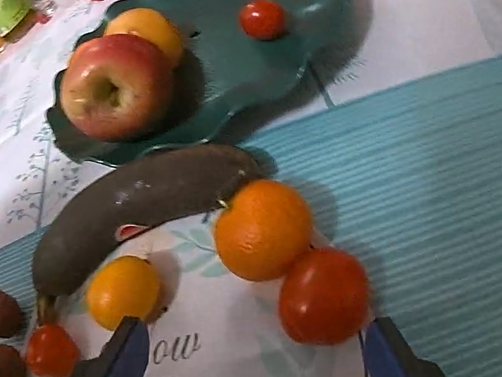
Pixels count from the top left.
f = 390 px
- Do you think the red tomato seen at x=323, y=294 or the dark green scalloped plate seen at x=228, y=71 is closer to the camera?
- the red tomato
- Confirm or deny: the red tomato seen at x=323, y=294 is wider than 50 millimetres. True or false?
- false
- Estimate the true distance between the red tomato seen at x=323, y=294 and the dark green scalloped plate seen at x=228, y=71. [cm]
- about 15.9 centimetres
